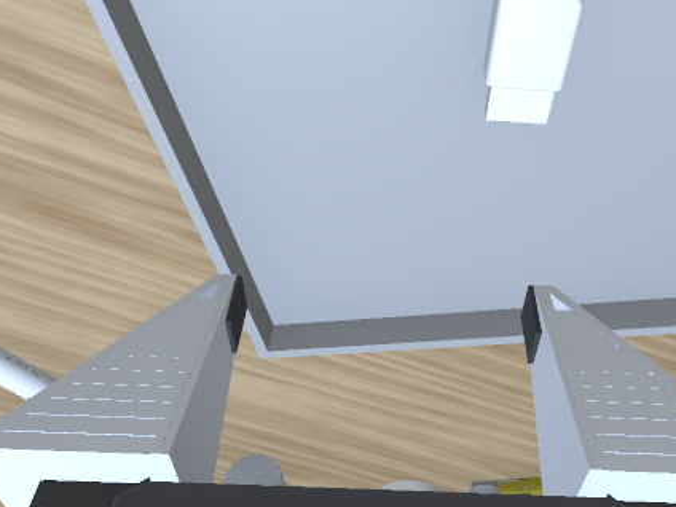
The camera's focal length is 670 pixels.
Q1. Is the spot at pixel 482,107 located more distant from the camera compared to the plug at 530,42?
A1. yes

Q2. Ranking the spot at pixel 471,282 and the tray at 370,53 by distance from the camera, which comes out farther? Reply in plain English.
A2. That would be the spot at pixel 471,282.

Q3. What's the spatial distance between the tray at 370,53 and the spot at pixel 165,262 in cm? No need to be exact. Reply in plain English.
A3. Roughly 16 cm.

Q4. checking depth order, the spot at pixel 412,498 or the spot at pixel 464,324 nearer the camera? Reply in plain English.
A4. The spot at pixel 412,498 is in front.

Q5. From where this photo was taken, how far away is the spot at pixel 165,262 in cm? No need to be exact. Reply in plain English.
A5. I'd say 33 cm.

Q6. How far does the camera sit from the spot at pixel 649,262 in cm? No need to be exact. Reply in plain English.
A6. About 29 cm.

